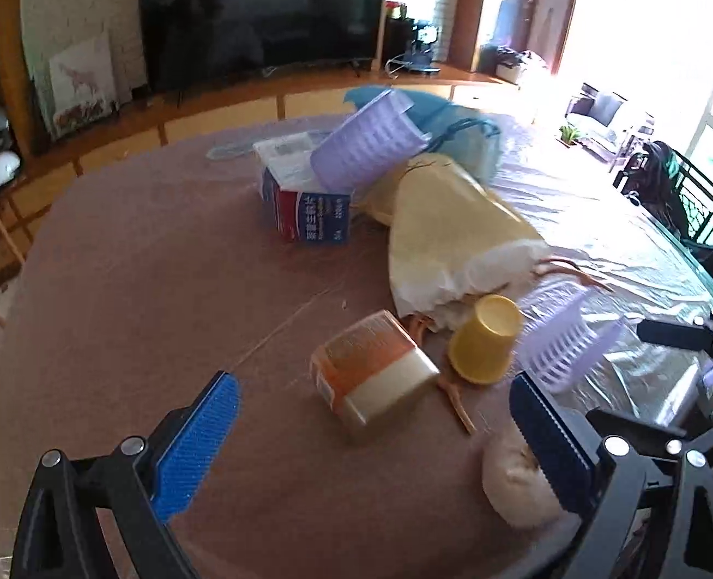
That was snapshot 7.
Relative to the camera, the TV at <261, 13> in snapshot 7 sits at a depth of 115.4 cm.
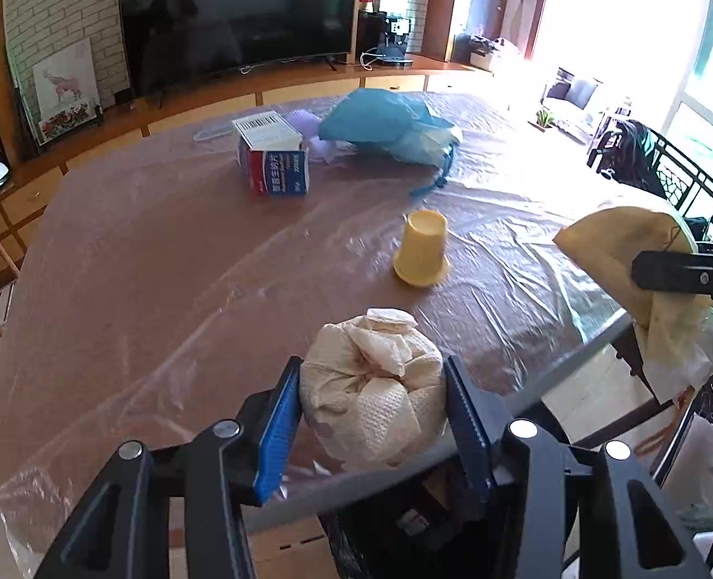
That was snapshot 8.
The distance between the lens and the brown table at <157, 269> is 20.3 cm.
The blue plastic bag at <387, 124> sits 25.1 cm from the camera.
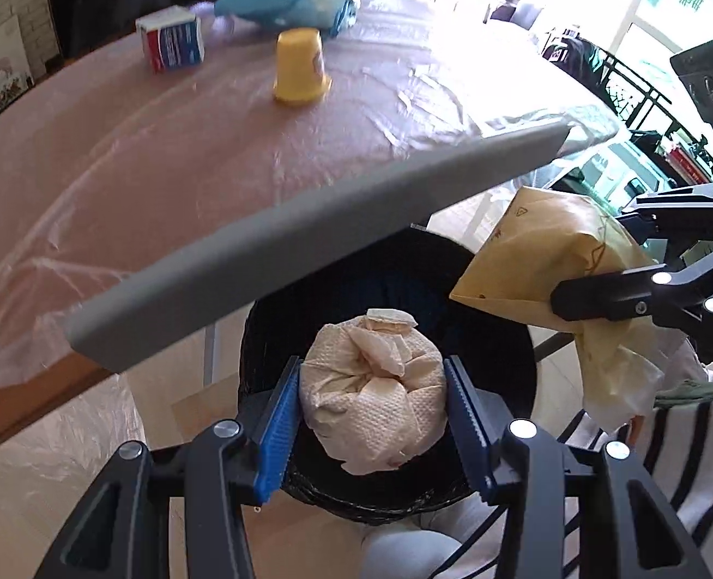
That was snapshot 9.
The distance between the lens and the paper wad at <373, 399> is 8.8 cm.
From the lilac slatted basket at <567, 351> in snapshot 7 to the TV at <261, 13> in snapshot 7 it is 178.9 cm.
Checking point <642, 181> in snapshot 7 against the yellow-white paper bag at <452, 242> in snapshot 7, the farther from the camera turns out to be point <642, 181> in snapshot 7.
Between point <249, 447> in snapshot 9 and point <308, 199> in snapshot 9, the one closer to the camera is point <249, 447> in snapshot 9.
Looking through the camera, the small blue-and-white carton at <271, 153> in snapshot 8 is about 23.5 cm away.
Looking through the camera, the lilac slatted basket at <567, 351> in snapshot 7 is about 17.5 cm away.
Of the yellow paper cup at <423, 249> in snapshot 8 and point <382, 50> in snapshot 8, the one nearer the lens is the yellow paper cup at <423, 249> in snapshot 8.
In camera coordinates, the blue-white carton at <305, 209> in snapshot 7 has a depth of 20.0 cm.
